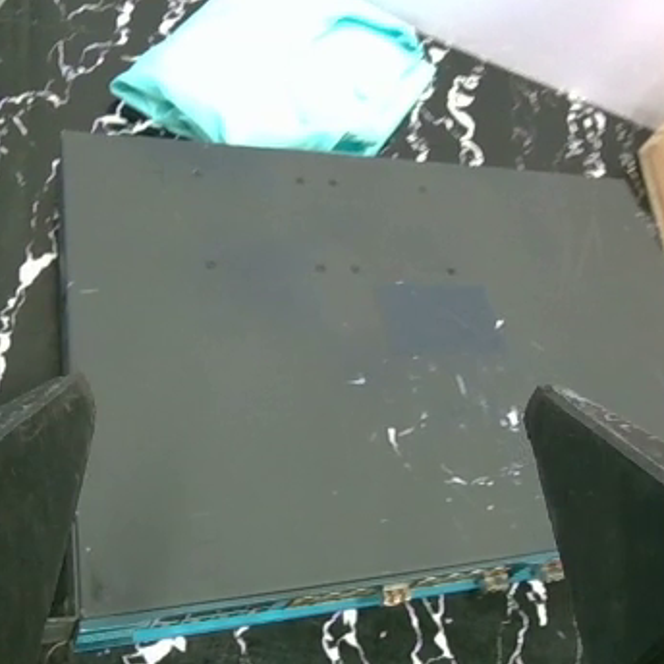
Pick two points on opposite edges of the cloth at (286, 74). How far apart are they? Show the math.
Physical size ≈ 18.6 cm
Opposite edges: (180, 26), (396, 125)
Size in pixels = √((396 - 180)² + (125 - 26)²) = 238 px
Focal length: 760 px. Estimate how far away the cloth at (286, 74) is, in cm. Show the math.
Depth = focal length · physical size / size in pixels = 760 · 18.6 / 238 = 59.4 cm
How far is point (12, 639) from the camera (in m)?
0.109
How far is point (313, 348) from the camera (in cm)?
42.1
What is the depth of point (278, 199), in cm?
47.7
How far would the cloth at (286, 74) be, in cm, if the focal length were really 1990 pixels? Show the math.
Depth = focal length · physical size / size in pixels = 1990 · 18.6 / 238 = 155.5 cm
